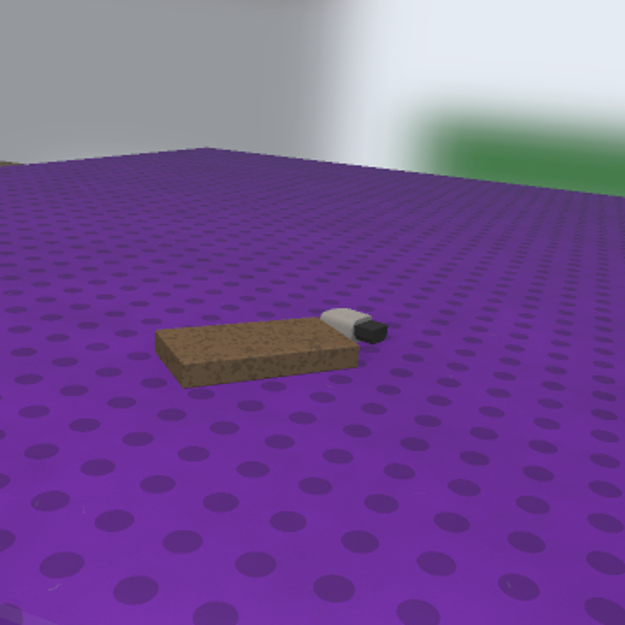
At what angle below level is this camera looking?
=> Around 17 degrees.
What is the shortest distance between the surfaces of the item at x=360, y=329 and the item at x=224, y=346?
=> Around 0.005m.
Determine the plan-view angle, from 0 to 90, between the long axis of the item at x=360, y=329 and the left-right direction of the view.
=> Around 39 degrees.
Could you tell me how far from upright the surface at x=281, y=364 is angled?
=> Around 0 degrees.
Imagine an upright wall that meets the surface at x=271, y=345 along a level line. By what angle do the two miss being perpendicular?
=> Around 1 degree.
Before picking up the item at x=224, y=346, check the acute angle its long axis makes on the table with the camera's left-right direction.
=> Around 27 degrees.
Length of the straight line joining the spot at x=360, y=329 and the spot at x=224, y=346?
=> Around 0.080m.
